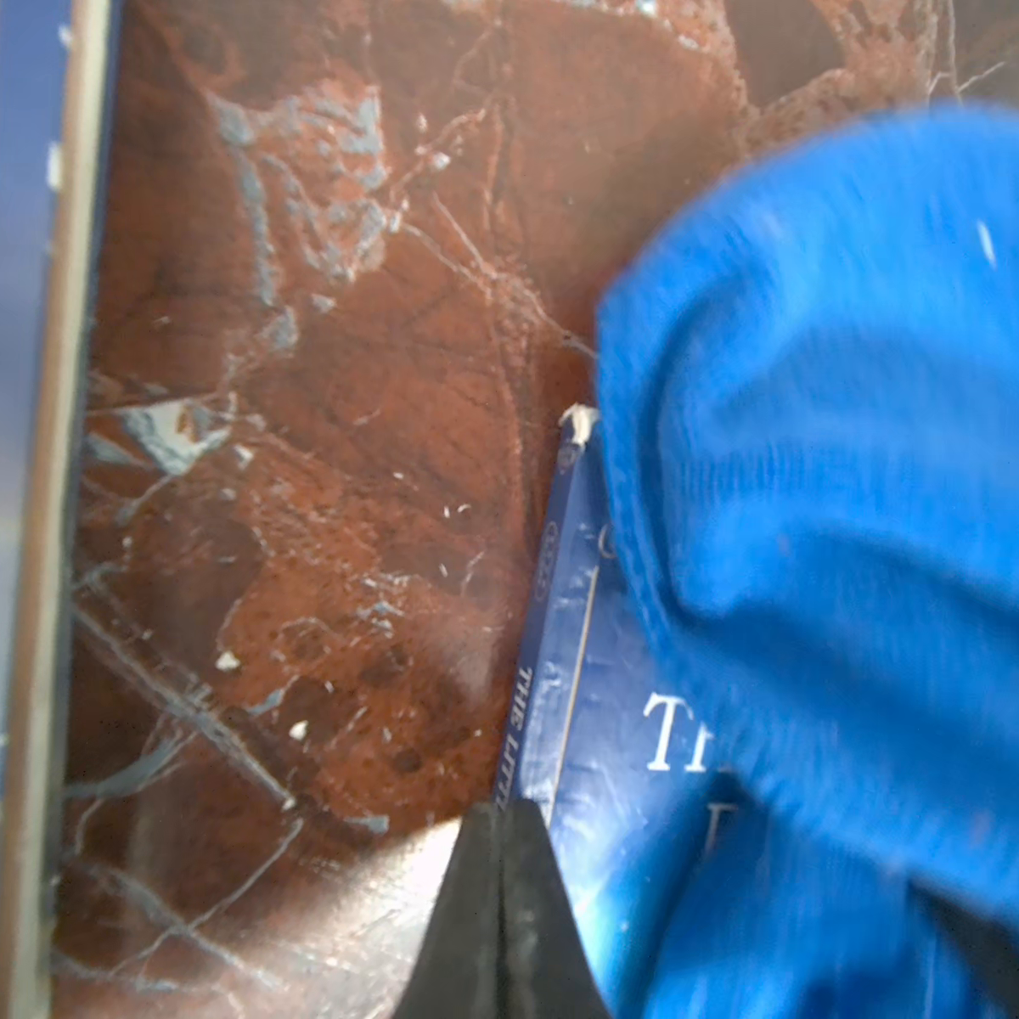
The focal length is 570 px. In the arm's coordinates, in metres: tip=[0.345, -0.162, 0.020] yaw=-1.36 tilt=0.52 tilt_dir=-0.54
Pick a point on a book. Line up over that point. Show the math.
Book: at (605, 748)
Spot straight below the gripper: (482, 792)
Offset right in the picture ≈ 0.022 m
Offset up in the picture ≈ 0.008 m
Picture right, in the arm's axes = (cos(yaw), sin(yaw)) = (cos(-1.36), sin(-1.36)) = (0.209, -0.978)
Picture up, in the arm's axes = (-sin(yaw), cos(yaw)) = (0.978, 0.209)
Move = offset right × picture right + offset up × picture up = 0.022 × (0.209, -0.978) + 0.008 × (0.978, 0.209) = (0.012, -0.020) m
New position = tip + move = (0.345, -0.162) + (0.012, -0.020) = (0.357, -0.182) m
Length of the move = √(0.012² + (-0.020)²) = 0.023 m
Lined up already (within 0.02 m)? 0.023 ≥ 0.02, so no
